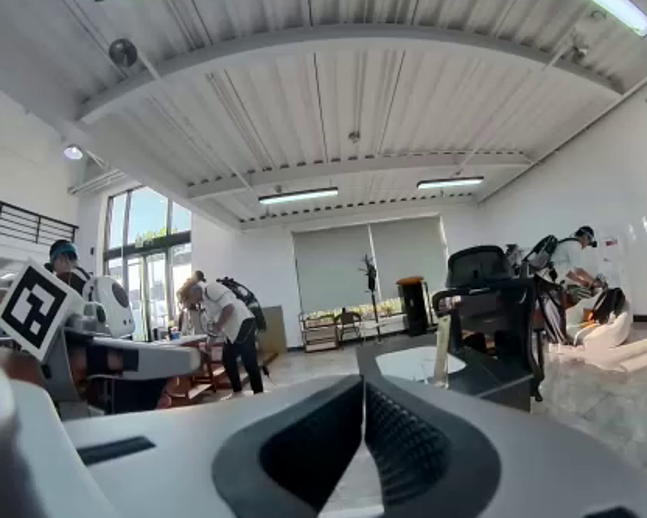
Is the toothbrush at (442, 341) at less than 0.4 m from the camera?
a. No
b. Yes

a

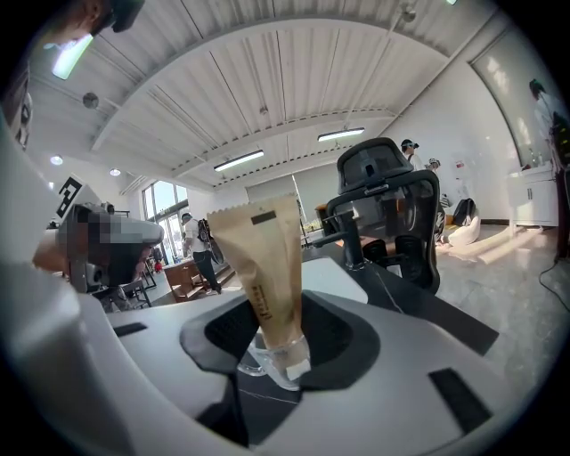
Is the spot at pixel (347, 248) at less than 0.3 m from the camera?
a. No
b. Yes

a

